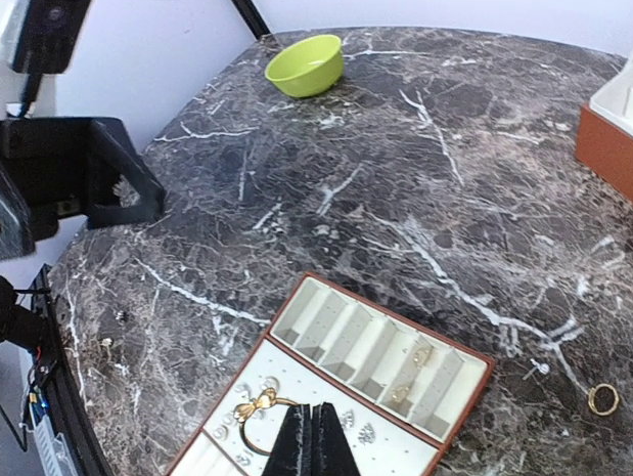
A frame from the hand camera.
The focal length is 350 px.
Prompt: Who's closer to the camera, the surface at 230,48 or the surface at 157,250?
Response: The surface at 157,250.

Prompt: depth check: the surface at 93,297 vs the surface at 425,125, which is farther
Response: The surface at 93,297.

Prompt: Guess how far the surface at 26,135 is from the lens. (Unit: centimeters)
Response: 13.0 cm.

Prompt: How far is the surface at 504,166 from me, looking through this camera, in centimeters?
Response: 27.4 cm.

